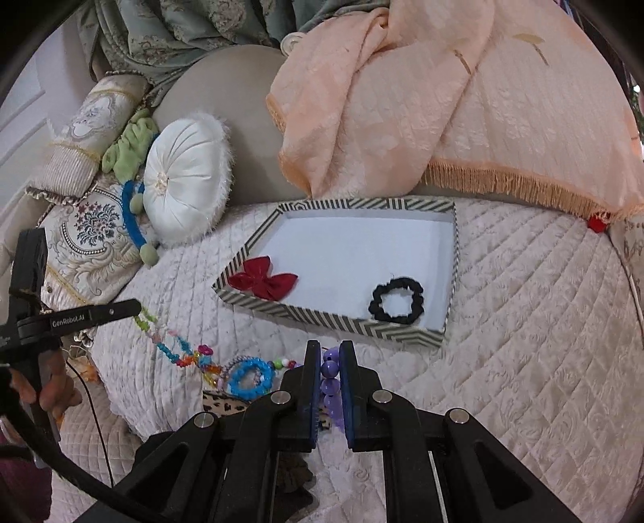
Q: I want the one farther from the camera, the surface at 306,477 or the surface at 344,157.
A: the surface at 344,157
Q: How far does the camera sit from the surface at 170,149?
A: 19.2 inches
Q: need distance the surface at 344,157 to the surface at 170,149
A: 18.1 inches
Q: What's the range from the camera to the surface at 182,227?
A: 21.8 inches
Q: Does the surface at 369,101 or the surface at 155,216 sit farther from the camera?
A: the surface at 155,216
